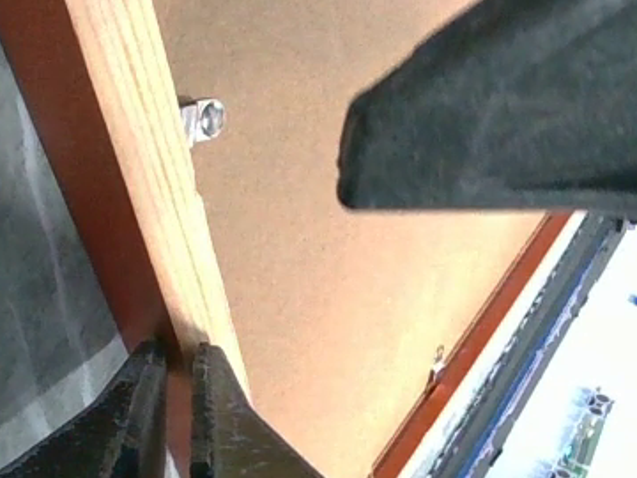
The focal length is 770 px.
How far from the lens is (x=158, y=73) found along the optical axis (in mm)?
108

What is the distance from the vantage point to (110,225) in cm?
12.3

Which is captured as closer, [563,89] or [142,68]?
[563,89]

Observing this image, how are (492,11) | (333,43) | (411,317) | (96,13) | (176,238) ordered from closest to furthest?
(492,11)
(96,13)
(176,238)
(333,43)
(411,317)

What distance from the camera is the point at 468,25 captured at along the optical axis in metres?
0.072

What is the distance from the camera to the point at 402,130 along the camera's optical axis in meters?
0.073

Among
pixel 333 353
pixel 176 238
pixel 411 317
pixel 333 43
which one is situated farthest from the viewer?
pixel 411 317

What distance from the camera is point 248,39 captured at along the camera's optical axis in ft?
0.483

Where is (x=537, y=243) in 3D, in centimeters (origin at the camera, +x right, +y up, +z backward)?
(10.2, -0.3, -38.1)

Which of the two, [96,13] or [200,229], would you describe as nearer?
[96,13]

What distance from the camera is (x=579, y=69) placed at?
0.230ft

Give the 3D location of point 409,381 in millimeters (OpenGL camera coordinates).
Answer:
(34, -55, -300)

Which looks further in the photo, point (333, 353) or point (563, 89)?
point (333, 353)

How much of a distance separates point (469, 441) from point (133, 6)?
1.355ft

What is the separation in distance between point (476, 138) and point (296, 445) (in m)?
0.175

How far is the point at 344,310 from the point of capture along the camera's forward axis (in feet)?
0.744

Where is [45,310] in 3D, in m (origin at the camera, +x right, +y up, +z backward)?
(-0.049, -0.013, -0.132)

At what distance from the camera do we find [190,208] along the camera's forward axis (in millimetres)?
125

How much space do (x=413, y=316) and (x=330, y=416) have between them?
54mm

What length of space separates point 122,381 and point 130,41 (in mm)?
50

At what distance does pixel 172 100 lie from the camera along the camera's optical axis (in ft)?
0.369

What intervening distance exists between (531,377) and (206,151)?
44.6cm

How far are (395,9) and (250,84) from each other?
58 millimetres
